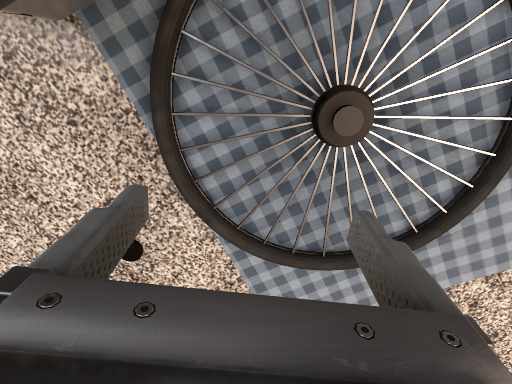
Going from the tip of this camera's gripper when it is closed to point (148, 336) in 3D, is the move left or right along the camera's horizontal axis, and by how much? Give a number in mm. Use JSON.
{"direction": "left", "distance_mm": 19}

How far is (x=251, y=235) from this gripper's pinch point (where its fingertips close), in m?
0.45

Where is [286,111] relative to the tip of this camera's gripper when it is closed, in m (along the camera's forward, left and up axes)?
(0.350, -0.055, 0.151)

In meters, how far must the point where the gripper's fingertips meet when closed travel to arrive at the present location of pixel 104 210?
0.07

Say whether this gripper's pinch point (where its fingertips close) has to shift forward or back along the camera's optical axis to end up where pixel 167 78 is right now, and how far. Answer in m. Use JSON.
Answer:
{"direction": "forward", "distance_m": 0.304}

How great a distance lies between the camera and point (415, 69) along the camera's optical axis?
483 millimetres

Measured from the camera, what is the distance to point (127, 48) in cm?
47.7

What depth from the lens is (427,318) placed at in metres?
0.07

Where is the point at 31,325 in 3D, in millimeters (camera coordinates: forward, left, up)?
(60, 45, -27)

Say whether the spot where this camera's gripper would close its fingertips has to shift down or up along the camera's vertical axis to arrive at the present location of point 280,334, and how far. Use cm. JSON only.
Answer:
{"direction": "down", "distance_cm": 1.9}

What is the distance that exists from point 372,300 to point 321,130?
43.8 cm

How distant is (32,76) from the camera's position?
0.50 metres

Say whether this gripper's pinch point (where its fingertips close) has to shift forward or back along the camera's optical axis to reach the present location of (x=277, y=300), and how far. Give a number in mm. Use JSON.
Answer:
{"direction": "back", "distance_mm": 89}

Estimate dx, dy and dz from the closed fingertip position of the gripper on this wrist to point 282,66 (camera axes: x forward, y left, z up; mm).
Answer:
(321, -46, 216)

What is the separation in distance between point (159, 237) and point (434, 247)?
1.890ft

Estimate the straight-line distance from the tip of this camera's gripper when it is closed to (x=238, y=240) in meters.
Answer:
0.43

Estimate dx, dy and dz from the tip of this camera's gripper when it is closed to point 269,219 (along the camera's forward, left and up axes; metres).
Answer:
(0.438, -0.030, -0.044)

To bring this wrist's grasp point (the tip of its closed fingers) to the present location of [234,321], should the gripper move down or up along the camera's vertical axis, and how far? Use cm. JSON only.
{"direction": "down", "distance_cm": 1.7}

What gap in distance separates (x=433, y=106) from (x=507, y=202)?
0.849 feet

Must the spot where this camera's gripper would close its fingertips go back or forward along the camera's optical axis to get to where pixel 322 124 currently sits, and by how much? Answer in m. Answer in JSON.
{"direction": "forward", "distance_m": 0.304}
